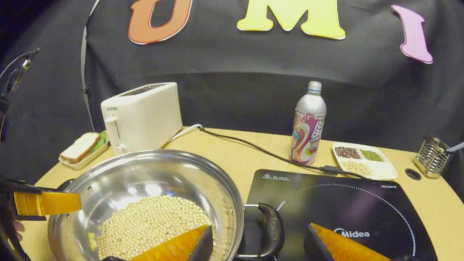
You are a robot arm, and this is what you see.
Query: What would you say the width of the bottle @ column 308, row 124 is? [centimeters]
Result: 6.3 cm
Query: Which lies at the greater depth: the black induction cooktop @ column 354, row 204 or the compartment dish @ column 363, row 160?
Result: the compartment dish
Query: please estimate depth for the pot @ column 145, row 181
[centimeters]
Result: 26.9 cm
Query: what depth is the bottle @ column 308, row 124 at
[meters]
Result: 0.361 m
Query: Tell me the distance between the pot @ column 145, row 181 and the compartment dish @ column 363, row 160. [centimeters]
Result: 47.4 cm
